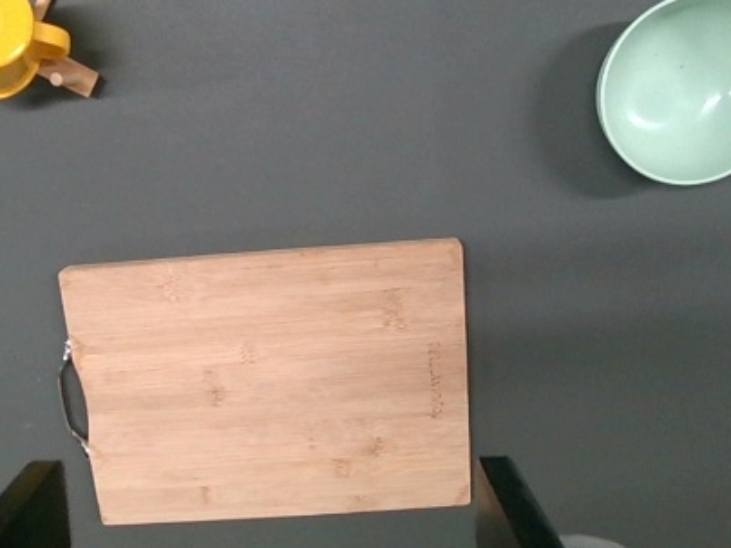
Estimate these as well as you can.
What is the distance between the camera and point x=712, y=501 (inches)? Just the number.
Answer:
25.7
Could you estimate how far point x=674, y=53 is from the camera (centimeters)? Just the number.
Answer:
54.1
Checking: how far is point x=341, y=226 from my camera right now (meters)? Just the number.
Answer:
0.574
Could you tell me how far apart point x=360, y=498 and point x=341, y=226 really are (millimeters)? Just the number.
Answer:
242
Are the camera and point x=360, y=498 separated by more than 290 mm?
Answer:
Yes
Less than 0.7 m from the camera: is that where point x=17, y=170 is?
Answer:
Yes
